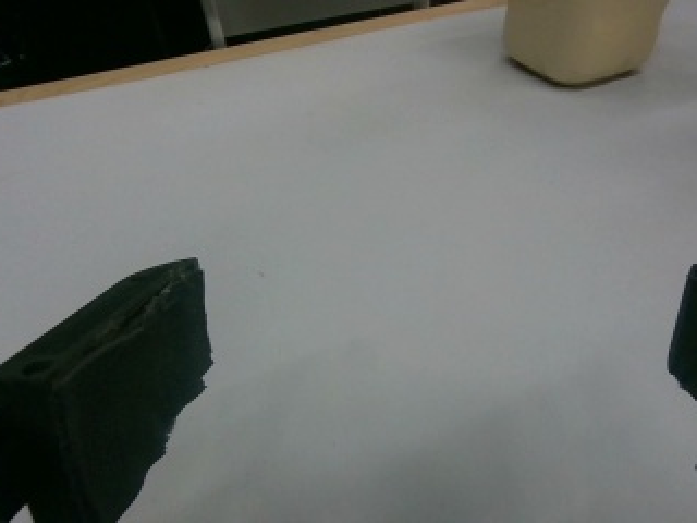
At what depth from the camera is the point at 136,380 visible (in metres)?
0.068

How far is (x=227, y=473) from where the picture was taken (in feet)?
0.461

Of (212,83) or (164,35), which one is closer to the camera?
(212,83)

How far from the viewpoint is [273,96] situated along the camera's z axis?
0.326 m

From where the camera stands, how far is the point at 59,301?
0.656ft

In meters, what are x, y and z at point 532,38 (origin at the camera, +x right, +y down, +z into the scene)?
(0.122, -0.148, 0.302)

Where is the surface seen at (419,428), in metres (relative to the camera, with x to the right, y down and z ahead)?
(0.022, 0.051, 0.143)

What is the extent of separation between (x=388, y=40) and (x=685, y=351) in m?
0.371

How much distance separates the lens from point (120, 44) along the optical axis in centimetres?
150.6

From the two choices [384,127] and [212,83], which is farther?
[212,83]

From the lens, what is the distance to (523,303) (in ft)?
0.569

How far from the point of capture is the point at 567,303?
6.74 inches

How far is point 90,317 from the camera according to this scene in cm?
6.9

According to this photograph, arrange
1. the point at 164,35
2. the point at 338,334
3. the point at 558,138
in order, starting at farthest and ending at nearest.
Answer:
1. the point at 164,35
2. the point at 558,138
3. the point at 338,334

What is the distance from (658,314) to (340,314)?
11.8cm

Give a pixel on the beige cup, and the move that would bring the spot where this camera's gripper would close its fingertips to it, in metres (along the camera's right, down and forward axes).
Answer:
[584, 38], offset (0.123, -0.144, 0.162)

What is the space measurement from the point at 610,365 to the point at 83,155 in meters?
0.293

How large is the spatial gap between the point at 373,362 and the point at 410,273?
4.5 cm
